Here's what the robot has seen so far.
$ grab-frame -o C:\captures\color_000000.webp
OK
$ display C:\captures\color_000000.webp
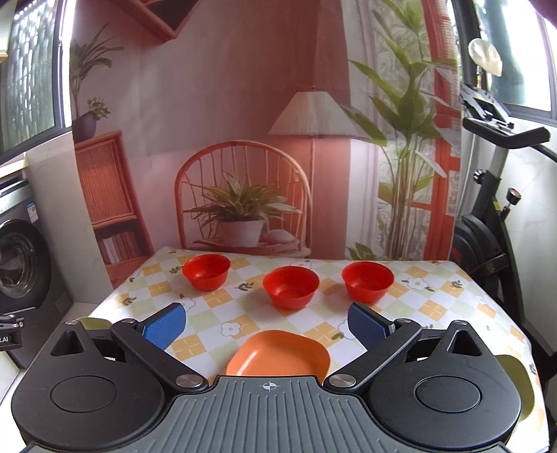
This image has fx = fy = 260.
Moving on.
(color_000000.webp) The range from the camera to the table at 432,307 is 0.479 m.
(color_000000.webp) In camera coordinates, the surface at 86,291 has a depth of 1.303 m.
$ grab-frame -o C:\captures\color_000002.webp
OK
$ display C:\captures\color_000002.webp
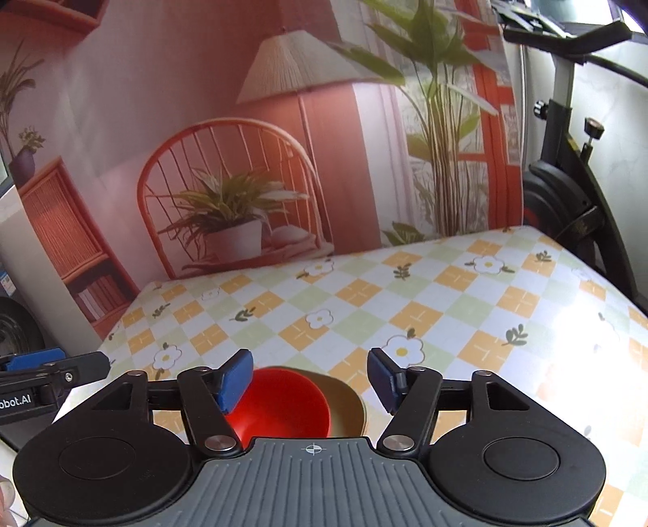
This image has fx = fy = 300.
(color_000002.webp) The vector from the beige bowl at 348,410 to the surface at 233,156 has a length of 0.521 m.
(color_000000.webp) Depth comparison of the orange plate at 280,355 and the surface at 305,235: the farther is the surface at 305,235.
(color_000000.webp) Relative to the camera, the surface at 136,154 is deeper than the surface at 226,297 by 0.100 m.
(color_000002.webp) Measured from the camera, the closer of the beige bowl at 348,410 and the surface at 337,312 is the beige bowl at 348,410.
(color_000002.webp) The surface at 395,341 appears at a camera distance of 0.379 m.
